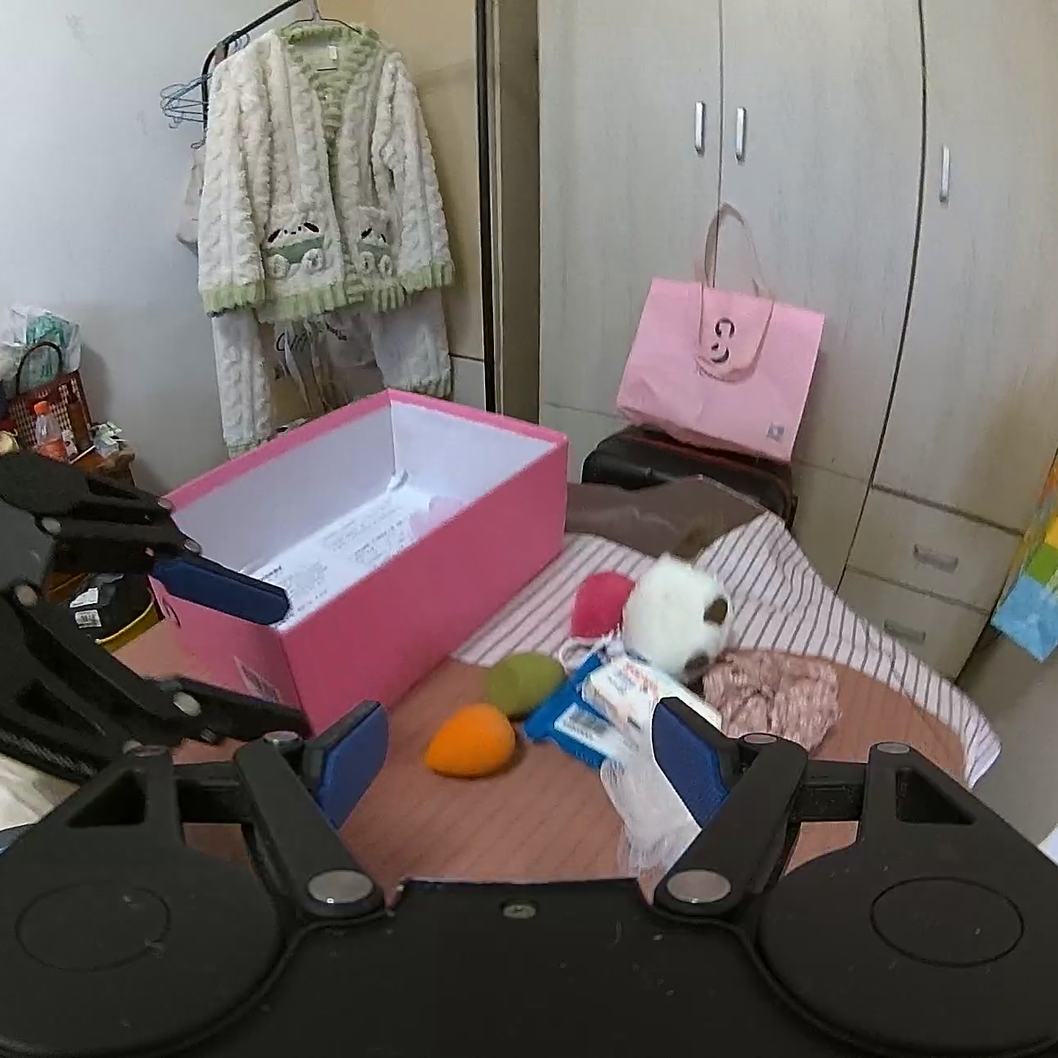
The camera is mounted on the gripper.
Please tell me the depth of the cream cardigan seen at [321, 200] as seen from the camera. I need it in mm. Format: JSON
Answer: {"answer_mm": 967}
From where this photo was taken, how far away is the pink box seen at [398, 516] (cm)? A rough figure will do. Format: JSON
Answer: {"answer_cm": 57}
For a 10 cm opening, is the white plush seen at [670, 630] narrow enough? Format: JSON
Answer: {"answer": true}
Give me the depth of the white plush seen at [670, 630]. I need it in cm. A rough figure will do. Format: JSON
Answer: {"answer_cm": 37}
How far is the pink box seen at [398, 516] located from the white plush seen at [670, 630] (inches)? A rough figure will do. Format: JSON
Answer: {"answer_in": 12}
